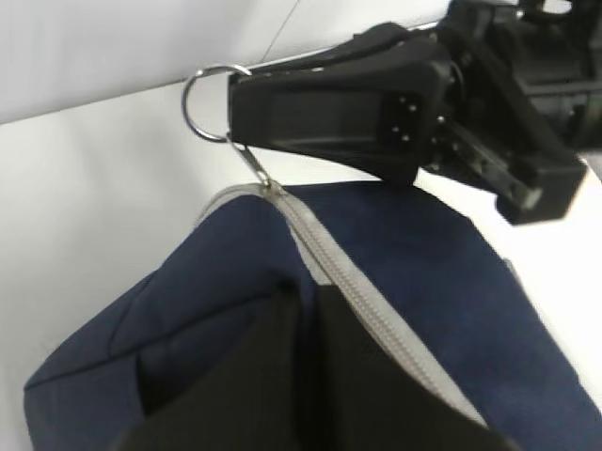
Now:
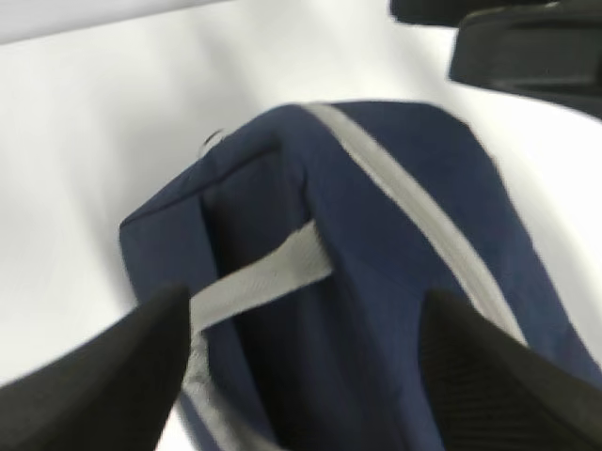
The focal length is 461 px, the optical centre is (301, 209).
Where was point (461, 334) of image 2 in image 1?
on the gripper
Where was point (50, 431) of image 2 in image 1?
on the gripper
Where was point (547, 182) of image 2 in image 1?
[521, 274]
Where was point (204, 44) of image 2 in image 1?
[131, 154]
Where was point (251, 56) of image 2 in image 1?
[187, 164]
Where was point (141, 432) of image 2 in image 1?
on the gripper
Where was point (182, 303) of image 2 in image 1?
on the gripper
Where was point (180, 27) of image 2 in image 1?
[102, 138]
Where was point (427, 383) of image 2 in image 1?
on the gripper
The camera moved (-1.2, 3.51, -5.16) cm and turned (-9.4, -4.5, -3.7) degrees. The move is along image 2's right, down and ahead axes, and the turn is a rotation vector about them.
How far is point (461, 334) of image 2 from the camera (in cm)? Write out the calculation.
In image 1: it moves with the camera, so can't triangulate
Depth by eye ≈ 9.9 cm
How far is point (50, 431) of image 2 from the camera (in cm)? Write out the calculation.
In image 1: it moves with the camera, so can't triangulate
Depth by eye ≈ 5.9 cm
